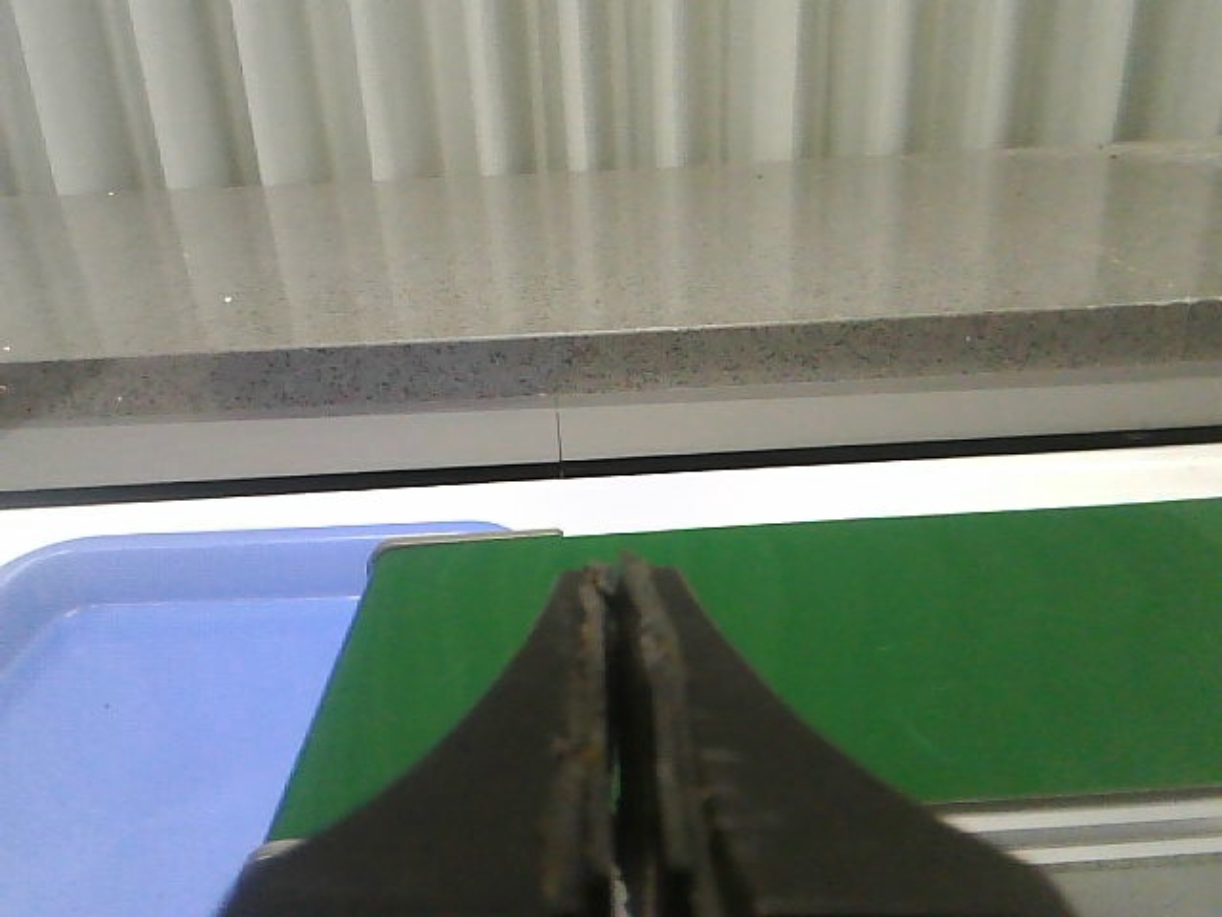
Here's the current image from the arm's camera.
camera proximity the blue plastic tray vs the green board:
green board
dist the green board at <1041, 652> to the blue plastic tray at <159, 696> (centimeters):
35.4
